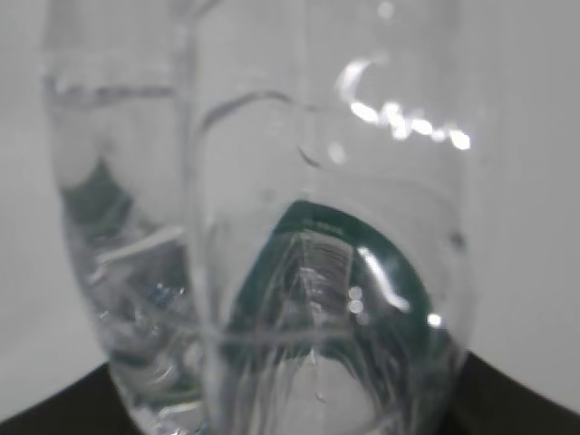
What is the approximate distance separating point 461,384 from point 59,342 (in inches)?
10.21

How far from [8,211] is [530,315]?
307mm

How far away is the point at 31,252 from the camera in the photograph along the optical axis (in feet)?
0.787

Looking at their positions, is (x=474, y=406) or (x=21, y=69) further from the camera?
(x=21, y=69)

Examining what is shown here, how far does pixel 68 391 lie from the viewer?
0.228ft

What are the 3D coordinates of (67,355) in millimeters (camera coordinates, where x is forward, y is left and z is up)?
(272, 136, -94)

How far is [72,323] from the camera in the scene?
10.89 inches

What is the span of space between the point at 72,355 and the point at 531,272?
295mm

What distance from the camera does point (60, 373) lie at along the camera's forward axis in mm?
266

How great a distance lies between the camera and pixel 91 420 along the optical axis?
0.061 metres

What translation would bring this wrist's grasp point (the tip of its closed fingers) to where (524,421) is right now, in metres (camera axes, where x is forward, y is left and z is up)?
(-0.062, -0.032, -0.004)

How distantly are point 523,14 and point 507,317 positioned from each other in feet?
0.722

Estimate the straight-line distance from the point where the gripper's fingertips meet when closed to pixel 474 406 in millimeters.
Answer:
64

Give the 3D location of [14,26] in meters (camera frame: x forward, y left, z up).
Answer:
(0.227, 0.141, 0.089)

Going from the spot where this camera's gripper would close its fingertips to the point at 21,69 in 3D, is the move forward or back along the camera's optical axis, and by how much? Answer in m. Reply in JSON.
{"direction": "forward", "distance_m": 0.111}

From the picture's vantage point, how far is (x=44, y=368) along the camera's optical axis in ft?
0.827

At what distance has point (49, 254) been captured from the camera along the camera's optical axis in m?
0.254

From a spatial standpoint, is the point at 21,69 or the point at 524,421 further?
the point at 21,69

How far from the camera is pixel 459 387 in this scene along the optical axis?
0.070 meters

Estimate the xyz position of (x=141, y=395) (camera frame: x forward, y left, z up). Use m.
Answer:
(0.069, 0.023, -0.030)

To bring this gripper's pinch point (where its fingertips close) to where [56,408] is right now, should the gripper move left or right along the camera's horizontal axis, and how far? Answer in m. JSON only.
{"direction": "left", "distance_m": 0.033}

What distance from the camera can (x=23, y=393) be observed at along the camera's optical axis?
0.771 feet

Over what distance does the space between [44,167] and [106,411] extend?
0.721ft
